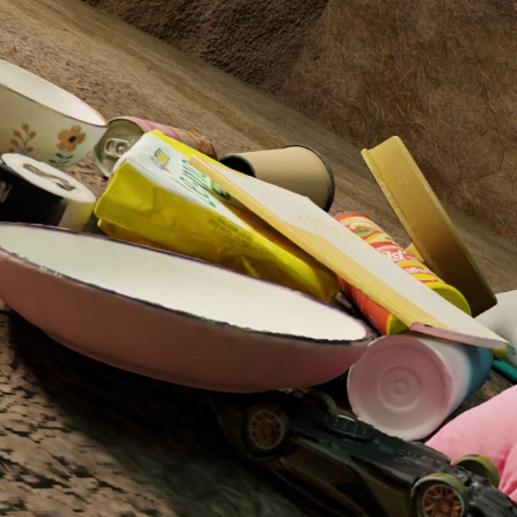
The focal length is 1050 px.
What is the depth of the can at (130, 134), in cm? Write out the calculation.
Edge pixels: (93, 162), (210, 141)
Physical span across the line of sight ≈ 10.7 cm
Apparent span = √((210 - 93)² + (162 - 141)²) = 119 px
Distance = focal length · physical span / apparent span = 1050 · 10.7 / 119 = 94.4 cm
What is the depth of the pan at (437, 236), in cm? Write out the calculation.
Edge pixels: (380, 143), (480, 313)
Physical span across the line of sight ≈ 20.5 cm
Apparent span = √((480 - 380)² + (313 - 143)²) = 197 px
Distance = focal length · physical span / apparent span = 1050 · 20.5 / 197 = 109.3 cm
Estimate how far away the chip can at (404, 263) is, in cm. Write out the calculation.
Edge pixels: (344, 212), (466, 313)
Physical span across the line of sight ≈ 14.0 cm
Apparent span = √((466 - 344)² + (313 - 212)²) = 158 px
Distance = focal length · physical span / apparent span = 1050 · 14.0 / 158 = 93.0 cm
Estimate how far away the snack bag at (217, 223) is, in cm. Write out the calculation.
Edge pixels: (93, 210), (339, 286)
Physical span across the line of sight ≈ 18.0 cm
Apparent span = √((339 - 93)² + (286 - 210)²) = 257 px
Distance = focal length · physical span / apparent span = 1050 · 18.0 / 257 = 73.5 cm
